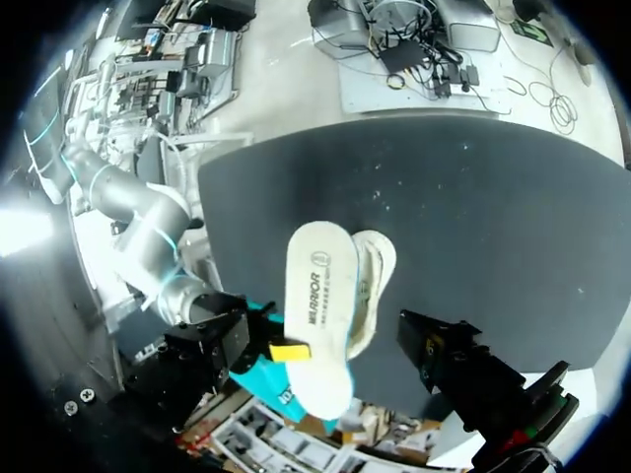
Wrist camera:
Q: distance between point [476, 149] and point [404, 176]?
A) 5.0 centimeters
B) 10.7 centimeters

B) 10.7 centimeters

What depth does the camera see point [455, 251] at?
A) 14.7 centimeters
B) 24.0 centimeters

B) 24.0 centimeters

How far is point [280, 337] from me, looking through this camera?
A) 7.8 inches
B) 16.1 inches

A) 7.8 inches

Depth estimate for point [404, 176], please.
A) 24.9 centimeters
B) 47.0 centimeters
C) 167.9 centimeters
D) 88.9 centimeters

A) 24.9 centimeters

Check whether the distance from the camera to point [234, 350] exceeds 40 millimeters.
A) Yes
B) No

A) Yes

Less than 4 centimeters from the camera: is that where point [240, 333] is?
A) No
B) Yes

A) No

